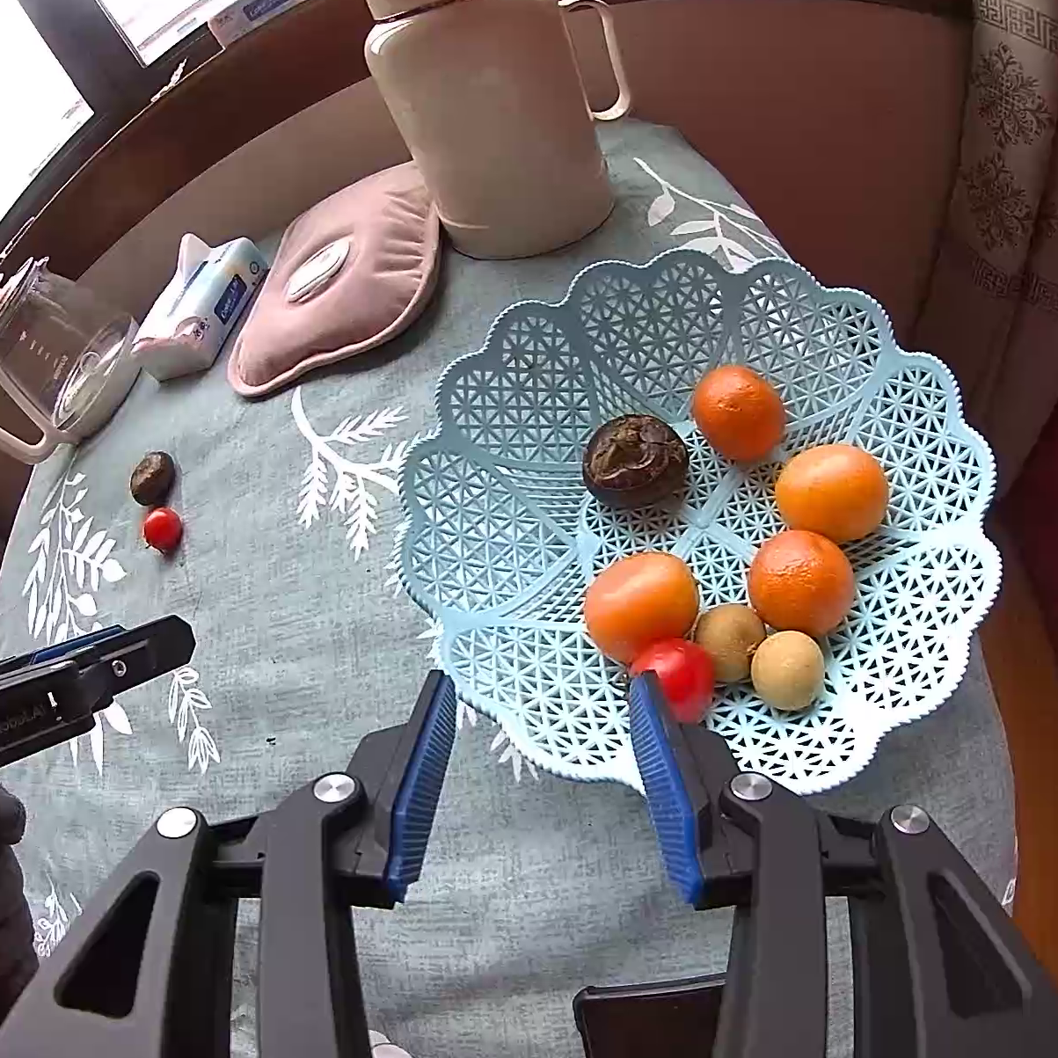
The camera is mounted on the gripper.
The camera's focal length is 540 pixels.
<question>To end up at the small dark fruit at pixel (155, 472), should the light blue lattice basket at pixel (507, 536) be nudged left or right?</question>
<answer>left</answer>
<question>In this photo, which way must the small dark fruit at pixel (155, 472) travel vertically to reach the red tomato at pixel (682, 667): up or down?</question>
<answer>down</answer>
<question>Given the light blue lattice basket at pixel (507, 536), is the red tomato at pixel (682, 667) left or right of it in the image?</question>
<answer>right</answer>
